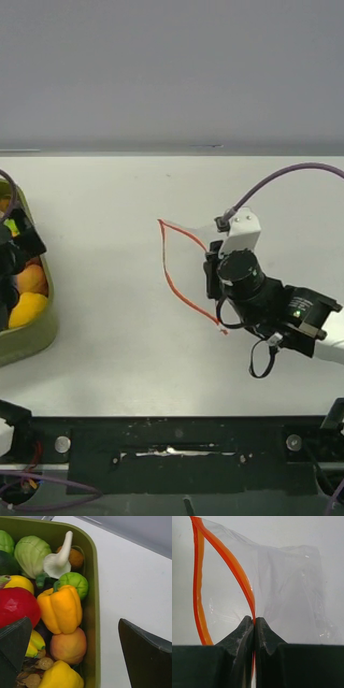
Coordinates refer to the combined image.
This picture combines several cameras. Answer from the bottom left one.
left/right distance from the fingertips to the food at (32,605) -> 0.062 m to the left
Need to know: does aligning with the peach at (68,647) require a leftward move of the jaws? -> Yes
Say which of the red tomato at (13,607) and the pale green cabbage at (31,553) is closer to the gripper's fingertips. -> The red tomato
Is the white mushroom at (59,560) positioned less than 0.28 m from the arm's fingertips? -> Yes
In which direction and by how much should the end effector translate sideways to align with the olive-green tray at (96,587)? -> 0.035 m to the right
